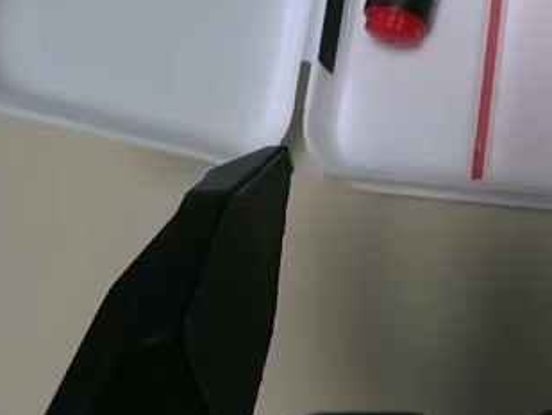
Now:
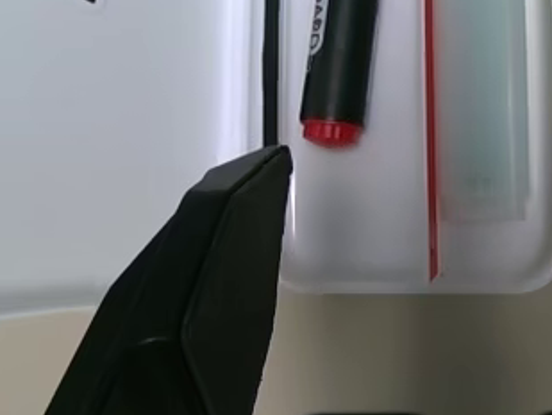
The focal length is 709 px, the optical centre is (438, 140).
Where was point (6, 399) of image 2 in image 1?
[49, 262]
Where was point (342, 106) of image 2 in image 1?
[408, 2]
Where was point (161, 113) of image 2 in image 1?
out of view
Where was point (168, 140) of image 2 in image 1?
[232, 6]
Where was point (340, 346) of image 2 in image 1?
[374, 245]
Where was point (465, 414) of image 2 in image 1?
[494, 330]
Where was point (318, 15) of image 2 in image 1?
out of view
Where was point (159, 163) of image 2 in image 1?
[220, 26]
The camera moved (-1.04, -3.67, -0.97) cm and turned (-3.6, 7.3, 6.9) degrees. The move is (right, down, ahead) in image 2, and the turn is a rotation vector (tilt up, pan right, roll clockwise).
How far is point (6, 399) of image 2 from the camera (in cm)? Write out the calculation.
In image 1: (49, 262)
Lens distortion: too large to triangulate
Depth ≈ 20.3 cm
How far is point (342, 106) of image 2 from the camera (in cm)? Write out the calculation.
In image 1: (408, 2)
Lens distortion: small
Without the rotation = (408, 2) rotated by (3.6, -7.3, -6.9) degrees = (296, -37)
Shift in y = -37 - 106 = -143 px
Pixels from centre = -37 - 140 = -177 px
Depth = (focal length · move down - pixels from centre · move ahead) / shift = (709 · (-3.67) - (-177) · (-0.97)) / (-143) = (-2602.03 - 171.69) / (-143) = -2773.72 / (-143) = 19.4 cm
